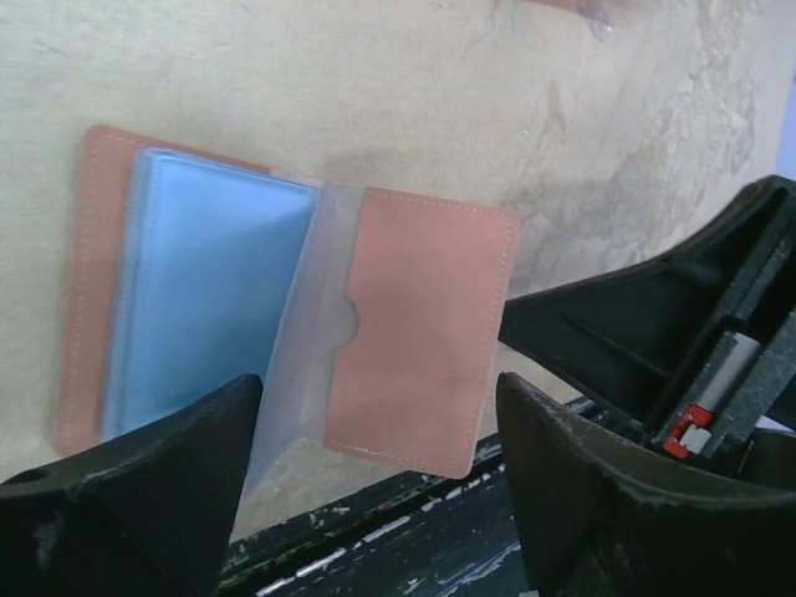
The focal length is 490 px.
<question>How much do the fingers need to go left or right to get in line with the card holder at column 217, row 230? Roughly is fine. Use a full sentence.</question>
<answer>I need to move sideways to line up with the card holder at column 217, row 230, and the move is 5 cm left.</answer>
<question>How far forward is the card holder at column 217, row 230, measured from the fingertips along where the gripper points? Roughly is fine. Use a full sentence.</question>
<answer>Projected onto the approach axis, the distance from the fingertips to the card holder at column 217, row 230 comes to 4 cm.</answer>
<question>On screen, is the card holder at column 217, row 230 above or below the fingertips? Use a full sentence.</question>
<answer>In the image, the card holder at column 217, row 230 is above the fingertips.</answer>
